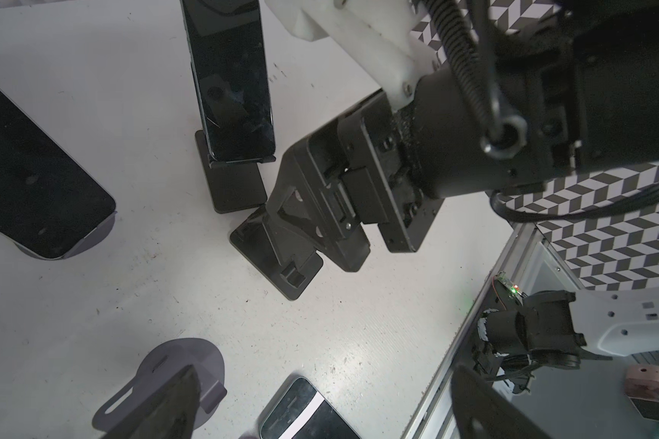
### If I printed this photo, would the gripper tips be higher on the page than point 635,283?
No

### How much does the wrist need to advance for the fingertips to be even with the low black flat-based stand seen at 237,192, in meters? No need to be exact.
0.27m

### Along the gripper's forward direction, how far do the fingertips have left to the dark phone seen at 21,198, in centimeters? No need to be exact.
13cm

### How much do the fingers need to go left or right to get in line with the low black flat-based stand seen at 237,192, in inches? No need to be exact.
Left by 4in

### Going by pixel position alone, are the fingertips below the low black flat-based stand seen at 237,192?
Yes

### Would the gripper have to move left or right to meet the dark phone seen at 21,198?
Left

